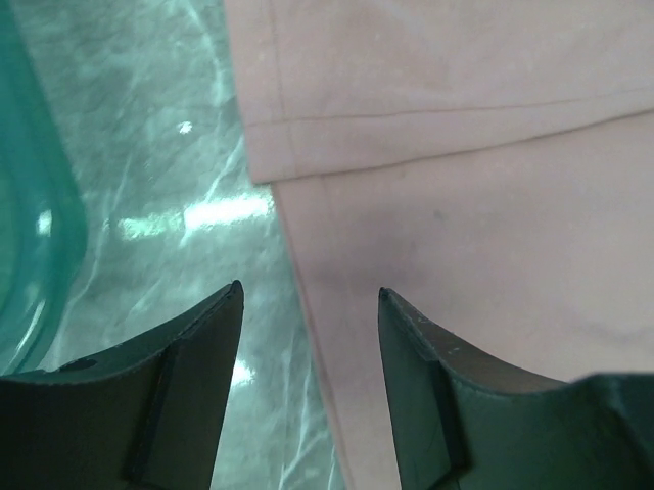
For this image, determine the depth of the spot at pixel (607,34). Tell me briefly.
The depth of the spot at pixel (607,34) is 9.2 inches.
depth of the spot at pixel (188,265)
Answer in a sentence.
As far as I can tell, the spot at pixel (188,265) is 8.9 inches from the camera.
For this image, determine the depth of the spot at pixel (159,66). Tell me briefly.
The depth of the spot at pixel (159,66) is 8.6 inches.
